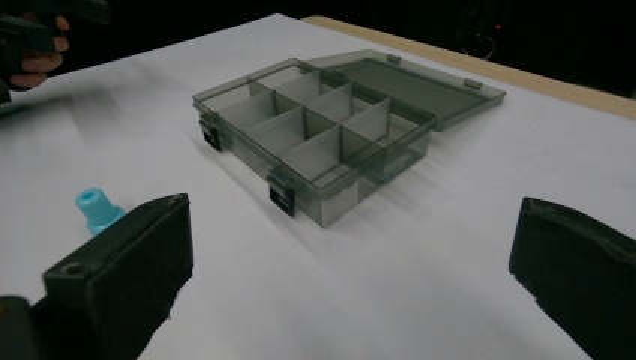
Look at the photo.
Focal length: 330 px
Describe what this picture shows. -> An open, see-through grey-green box with empty compartments sits on a white surface near a small light-blue object, with black gripper jaws in the foreground and part of a hand at the upper left.
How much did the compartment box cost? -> The photo can't show what the compartment box cost.
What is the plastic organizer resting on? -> The plastic organizer is resting on a white surface.
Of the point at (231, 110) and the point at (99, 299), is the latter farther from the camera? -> no
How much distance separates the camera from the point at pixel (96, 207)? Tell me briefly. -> The depth is 22.8 centimeters.
